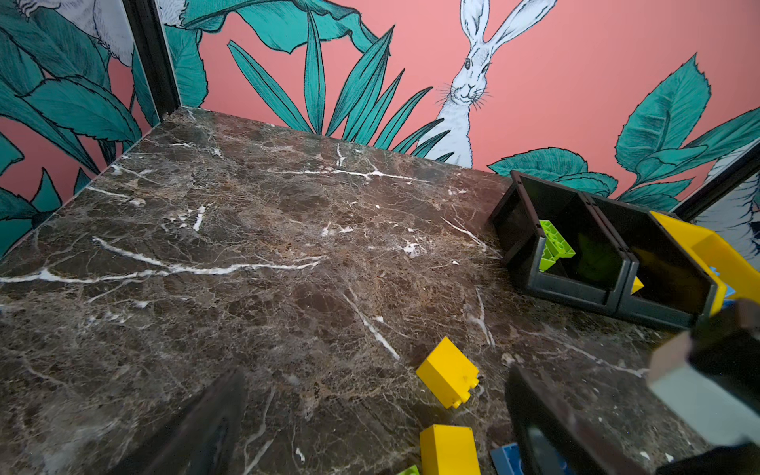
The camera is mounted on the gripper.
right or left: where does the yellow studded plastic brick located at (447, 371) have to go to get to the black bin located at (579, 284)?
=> right
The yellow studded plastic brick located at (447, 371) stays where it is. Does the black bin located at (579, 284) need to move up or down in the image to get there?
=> down
